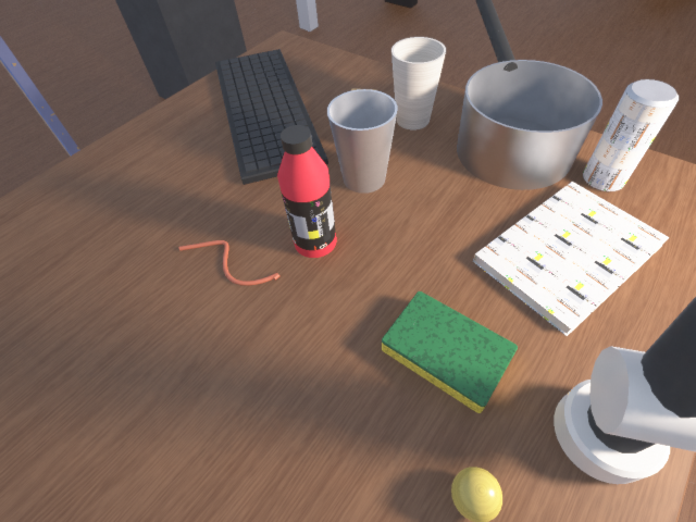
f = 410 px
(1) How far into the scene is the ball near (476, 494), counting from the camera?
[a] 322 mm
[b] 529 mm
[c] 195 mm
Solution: a
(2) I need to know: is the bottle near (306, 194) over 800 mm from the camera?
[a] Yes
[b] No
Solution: b
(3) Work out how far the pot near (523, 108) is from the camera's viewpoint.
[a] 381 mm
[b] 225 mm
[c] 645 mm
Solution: c
